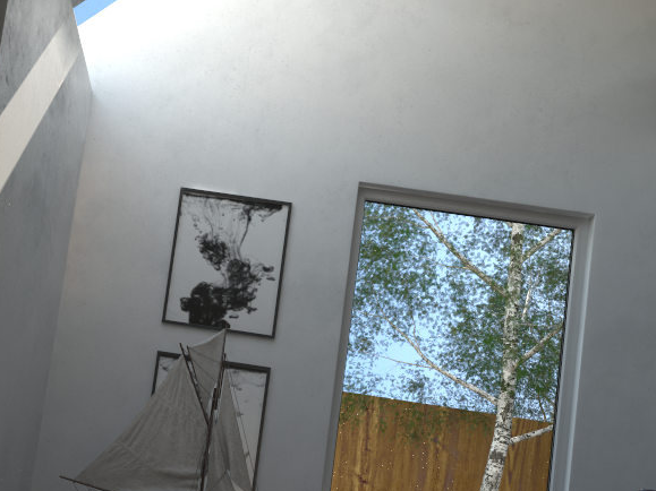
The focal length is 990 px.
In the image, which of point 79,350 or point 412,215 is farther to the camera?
point 412,215

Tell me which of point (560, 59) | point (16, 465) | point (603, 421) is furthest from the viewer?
point (560, 59)

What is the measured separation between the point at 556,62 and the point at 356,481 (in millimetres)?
1975

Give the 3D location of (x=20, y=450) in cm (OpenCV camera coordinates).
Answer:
(-112, 75, 346)

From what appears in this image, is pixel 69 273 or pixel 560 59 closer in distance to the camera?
pixel 69 273

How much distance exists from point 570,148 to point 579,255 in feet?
1.47

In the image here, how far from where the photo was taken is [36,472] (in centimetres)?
387

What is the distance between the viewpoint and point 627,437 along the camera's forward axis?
4.27 m

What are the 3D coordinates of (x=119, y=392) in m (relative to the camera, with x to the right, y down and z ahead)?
(-0.86, 0.60, 3.99)

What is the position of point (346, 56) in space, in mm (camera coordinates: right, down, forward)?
(73, -806, 4414)

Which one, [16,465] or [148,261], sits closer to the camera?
[16,465]

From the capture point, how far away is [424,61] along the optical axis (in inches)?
176

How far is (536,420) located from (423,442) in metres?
0.48

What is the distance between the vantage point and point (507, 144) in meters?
4.44

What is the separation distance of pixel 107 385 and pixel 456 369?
4.81 feet

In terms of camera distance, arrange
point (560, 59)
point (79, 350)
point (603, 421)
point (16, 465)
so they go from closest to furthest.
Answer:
point (16, 465), point (79, 350), point (603, 421), point (560, 59)

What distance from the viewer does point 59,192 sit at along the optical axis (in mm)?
3629

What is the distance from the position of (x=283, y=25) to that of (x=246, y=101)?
0.37 metres

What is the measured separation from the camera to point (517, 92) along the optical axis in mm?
4493

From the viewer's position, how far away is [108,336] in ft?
13.2

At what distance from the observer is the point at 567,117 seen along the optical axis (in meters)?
4.50

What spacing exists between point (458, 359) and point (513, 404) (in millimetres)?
291

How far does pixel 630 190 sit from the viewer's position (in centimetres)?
448
